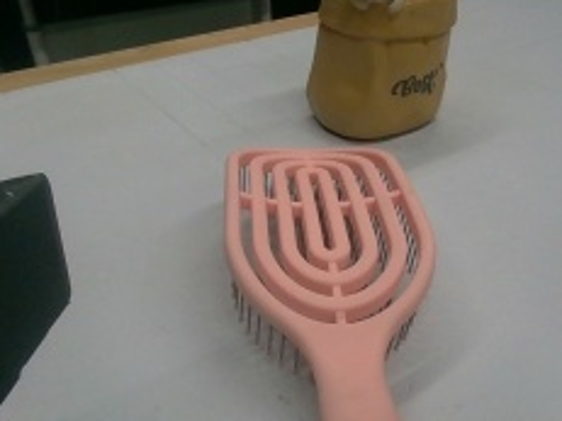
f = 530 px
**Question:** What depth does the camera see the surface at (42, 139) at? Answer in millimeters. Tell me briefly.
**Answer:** The estimated depth of the surface at (42, 139) from the camera is 321mm.

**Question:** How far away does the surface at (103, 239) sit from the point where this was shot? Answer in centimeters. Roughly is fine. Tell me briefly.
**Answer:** Measured from the camera, the surface at (103, 239) is 24cm away.

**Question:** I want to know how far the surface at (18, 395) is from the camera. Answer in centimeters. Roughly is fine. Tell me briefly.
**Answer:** The distance from the camera to the surface at (18, 395) is 17cm.

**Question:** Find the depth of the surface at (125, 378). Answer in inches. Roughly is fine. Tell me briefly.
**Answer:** The camera sees the surface at (125, 378) at a depth of 7in.

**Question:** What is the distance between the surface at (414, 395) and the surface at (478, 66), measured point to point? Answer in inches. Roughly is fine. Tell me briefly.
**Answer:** The distance separating the surface at (414, 395) and the surface at (478, 66) is roughly 13in.

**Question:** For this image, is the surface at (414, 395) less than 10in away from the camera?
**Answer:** Yes

